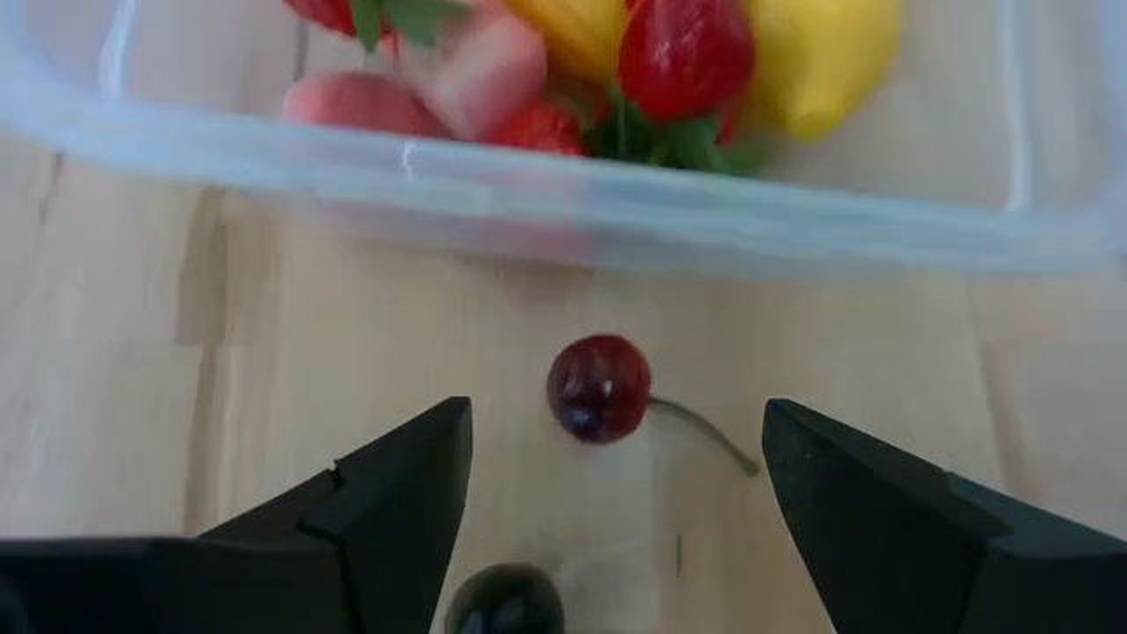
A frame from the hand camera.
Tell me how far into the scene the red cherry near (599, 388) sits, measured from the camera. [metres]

about 0.118 m

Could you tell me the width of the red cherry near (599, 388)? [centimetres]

about 2.2 cm

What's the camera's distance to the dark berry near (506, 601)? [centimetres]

about 10.9 cm

